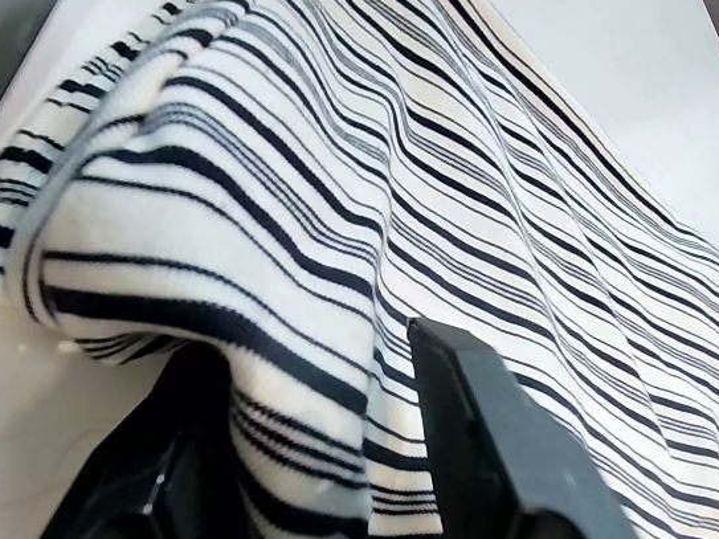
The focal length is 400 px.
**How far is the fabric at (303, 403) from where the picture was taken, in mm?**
62 mm

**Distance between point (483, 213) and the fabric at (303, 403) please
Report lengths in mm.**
125 mm

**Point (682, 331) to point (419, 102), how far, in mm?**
198 mm

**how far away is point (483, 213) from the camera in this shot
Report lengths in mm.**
164 mm

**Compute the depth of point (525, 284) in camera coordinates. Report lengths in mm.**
162 mm

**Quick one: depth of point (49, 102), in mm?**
83 mm

